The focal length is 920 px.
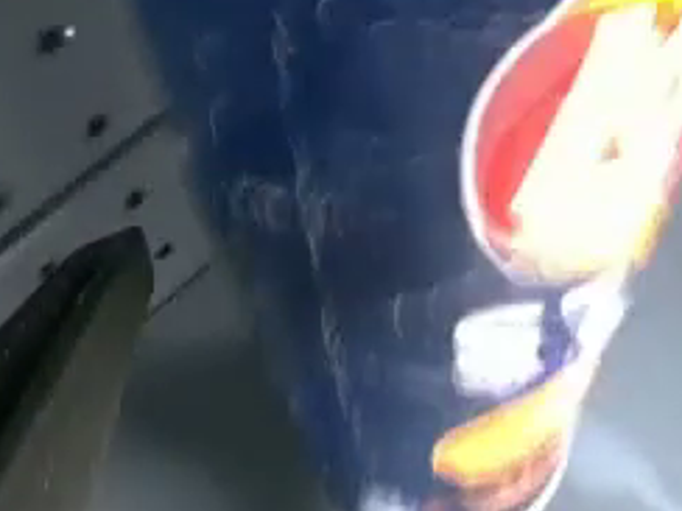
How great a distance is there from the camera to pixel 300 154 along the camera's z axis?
0.077 meters

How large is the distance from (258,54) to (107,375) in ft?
0.180

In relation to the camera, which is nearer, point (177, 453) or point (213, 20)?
point (213, 20)

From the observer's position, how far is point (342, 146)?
0.243ft

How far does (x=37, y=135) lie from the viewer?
0.179m

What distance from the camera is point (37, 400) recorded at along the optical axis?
93 millimetres

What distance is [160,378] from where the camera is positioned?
233mm

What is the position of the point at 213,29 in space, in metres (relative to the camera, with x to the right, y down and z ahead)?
(-0.009, -0.016, 0.070)

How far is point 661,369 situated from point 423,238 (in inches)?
6.59

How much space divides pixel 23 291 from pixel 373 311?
0.127 metres

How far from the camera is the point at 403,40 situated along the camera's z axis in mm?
63

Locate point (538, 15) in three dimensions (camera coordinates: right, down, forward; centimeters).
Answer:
(1.3, -1.5, 6.1)

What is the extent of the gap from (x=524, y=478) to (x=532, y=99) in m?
0.106

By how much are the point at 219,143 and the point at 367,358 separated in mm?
33

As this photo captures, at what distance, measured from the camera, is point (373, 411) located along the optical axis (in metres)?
0.120

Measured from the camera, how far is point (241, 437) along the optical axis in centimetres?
22.5

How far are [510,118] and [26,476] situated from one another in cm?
5.6

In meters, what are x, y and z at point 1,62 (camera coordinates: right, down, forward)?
(-0.056, -0.032, 0.163)

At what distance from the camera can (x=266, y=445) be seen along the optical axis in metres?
0.224

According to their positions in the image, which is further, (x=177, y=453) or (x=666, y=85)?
(x=177, y=453)
